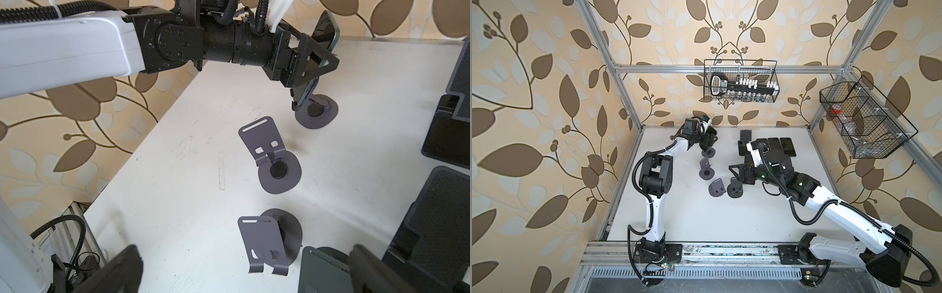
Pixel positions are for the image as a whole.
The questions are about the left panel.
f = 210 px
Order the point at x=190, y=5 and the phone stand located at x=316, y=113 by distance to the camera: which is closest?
It's the point at x=190, y=5.
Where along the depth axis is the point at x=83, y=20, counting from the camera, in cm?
It's about 21 cm away.
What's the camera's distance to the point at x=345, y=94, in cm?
It's about 43 cm away.
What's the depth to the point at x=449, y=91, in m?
Approximately 0.26 m.
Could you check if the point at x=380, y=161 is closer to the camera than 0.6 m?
Yep
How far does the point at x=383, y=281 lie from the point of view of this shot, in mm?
The camera is 70 mm from the point at x=383, y=281.
